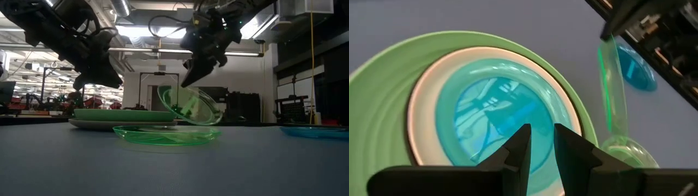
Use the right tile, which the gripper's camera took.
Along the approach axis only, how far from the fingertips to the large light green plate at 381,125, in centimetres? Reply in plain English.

The large light green plate at 381,125 lies ahead of the gripper tips, along the gripper axis, by 3.9 cm.

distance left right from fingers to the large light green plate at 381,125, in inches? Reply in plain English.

Measured sideways from the fingers, the position of the large light green plate at 381,125 is 5.3 in to the left.

